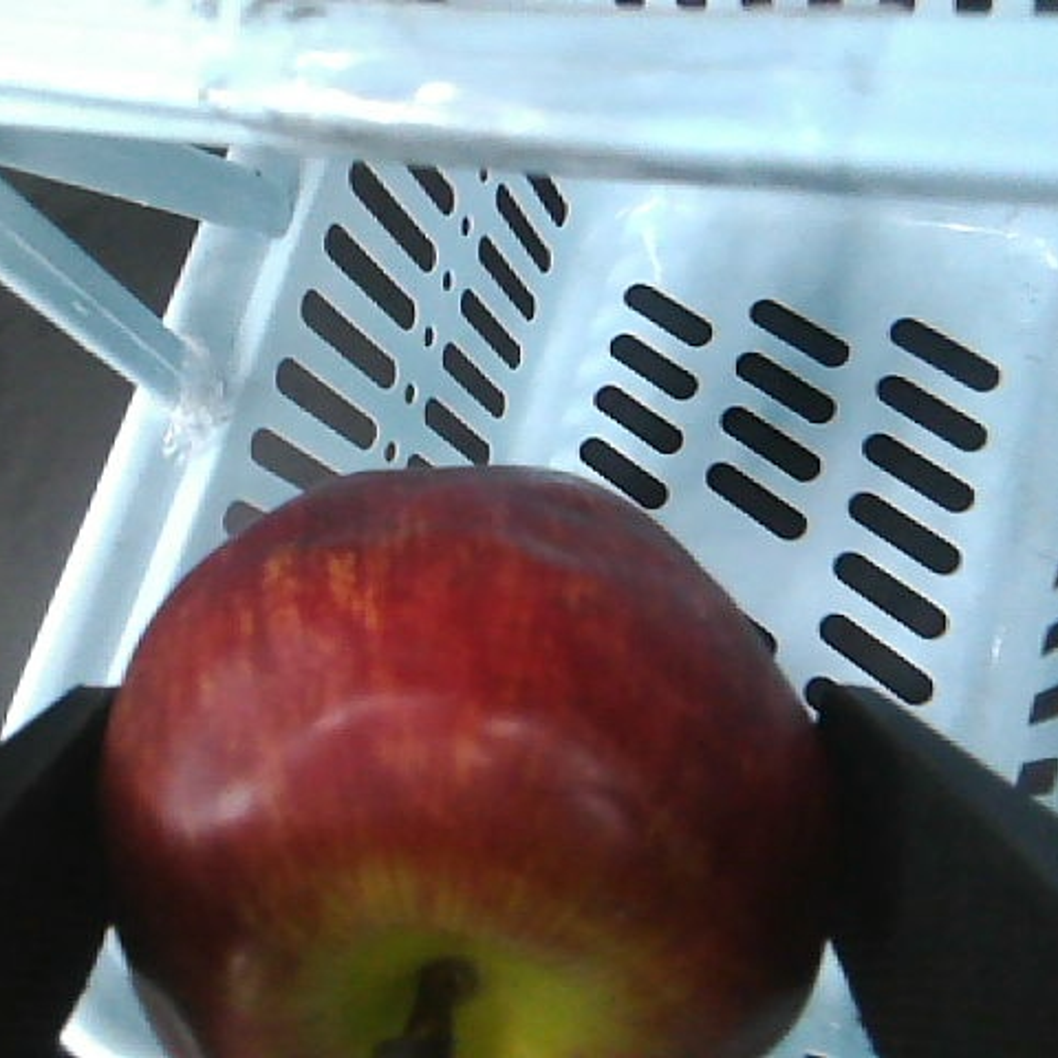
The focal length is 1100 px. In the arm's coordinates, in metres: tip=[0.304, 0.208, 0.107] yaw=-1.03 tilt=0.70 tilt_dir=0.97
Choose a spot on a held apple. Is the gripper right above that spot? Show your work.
Held apple: pixel (463, 761)
Going straight down, the gripper lands at: (474, 774)
Offset right in the picture ≈ 0.005 m
Offset up in the picture ≈ 0.001 m
Picture right, in the arm's axes = (cos(yaw), sin(yaw)) = (cos(-1.03), sin(-1.03)) = (0.515, -0.857)
Picture up, in the arm's axes = (-sin(yaw), cos(yaw)) = (0.857, 0.515)
Move = offset right * picture right + offset up * picture up = 0.005 * (0.515, -0.857) + 0.001 * (0.857, 0.515) = (0.003, -0.004) m
Goal = tip + move = (0.304, 0.208) + (0.003, -0.004) = (0.307, 0.204) m
Distance to move = sqrt(0.003^2 + (-0.004)^2) = 0.005 m
Lined up (within 0.02 m)? 0.005 < 0.02, so yes
